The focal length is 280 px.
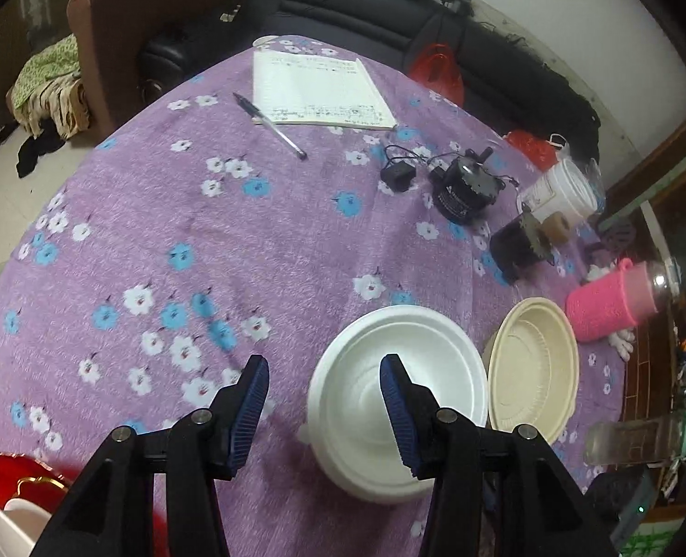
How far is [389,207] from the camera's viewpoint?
272 mm

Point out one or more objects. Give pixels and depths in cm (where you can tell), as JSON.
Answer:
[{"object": "white foam bowl", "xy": [355, 407], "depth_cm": 19.3}, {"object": "red plate", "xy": [19, 474]}, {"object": "purple flowered tablecloth", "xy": [199, 243], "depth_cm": 20.4}]

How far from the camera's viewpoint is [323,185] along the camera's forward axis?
260mm

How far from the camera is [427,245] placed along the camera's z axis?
0.27 meters

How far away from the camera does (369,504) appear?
166 millimetres

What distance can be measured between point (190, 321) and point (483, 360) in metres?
0.23

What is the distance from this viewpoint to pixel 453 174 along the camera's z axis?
261 mm

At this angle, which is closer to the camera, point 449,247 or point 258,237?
point 258,237

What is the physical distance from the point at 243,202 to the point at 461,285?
0.705ft

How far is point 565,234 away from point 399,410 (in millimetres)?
264

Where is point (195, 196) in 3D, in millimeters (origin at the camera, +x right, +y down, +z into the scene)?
(-126, -73, 216)

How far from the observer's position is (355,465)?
0.15 metres

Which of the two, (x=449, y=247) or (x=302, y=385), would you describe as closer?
(x=302, y=385)

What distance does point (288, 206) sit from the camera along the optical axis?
240mm

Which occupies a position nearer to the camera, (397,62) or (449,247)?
(449,247)

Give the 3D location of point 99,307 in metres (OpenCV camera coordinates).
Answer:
(-0.186, 0.021, 0.158)

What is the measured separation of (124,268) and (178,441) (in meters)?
0.18

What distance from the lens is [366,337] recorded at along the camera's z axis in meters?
0.18
